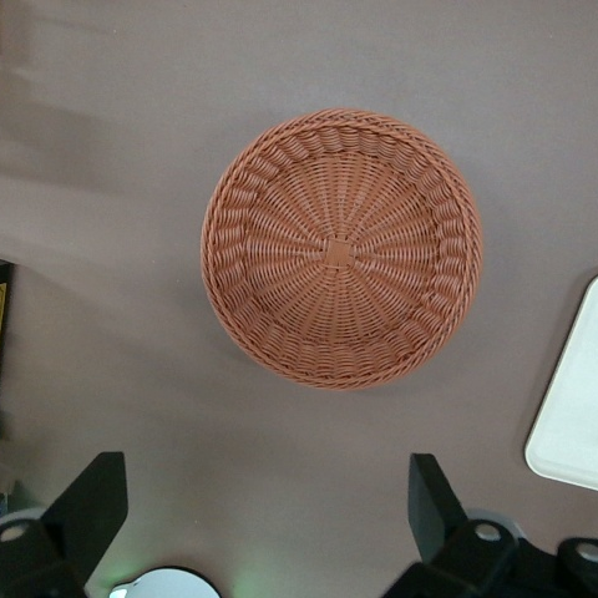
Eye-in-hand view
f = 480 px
**Question:** Estimate the straight-line distance from the gripper tips to the basket at (233, 249). Give it in metres. Leave out the unit.
**Answer:** 0.402

